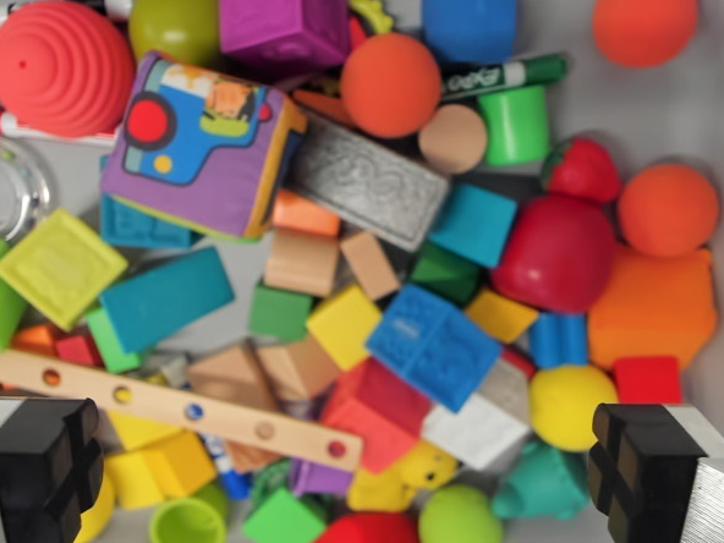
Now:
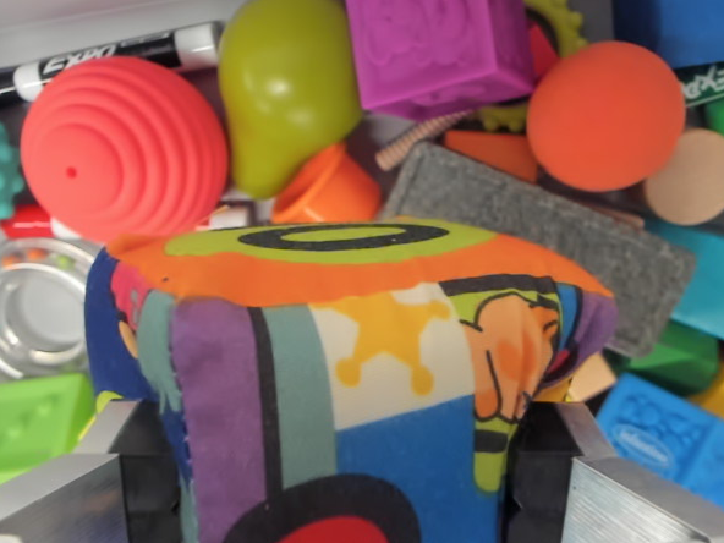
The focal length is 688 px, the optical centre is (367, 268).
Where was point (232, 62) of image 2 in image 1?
[139, 15]
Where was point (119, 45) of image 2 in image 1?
out of view
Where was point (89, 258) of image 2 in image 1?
[25, 155]
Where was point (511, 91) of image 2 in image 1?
[330, 58]
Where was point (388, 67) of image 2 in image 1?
[239, 26]
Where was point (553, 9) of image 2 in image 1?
[371, 12]
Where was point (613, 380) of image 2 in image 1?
[398, 285]
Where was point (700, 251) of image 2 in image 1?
[465, 197]
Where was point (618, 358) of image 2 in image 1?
[407, 274]
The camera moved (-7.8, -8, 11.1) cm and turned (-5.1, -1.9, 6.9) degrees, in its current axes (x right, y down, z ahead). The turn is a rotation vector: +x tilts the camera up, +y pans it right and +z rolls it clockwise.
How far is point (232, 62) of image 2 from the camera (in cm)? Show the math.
Same point in image 1: (139, 15)
Lens distortion: small
With the camera's turn undone = (139, 15) rotated by (5.1, 1.9, -6.9) degrees = (123, -24)
Parallax in x = 123 - 232 = -109 px
Pixels from centre = 123 - 367 = -244 px
Depth = (focal length * move right - pixels from centre * move ahead) / parallax = (688 * (-7.8) - (-244) * 11.1) / (-109) = (-5366.4 - (-2708.4)) / (-109) = -2658 / (-109) = 24.4 cm
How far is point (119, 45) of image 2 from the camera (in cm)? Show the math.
Same point in image 1: out of view, so can't triangulate
Depth by eye ~ 28.0 cm
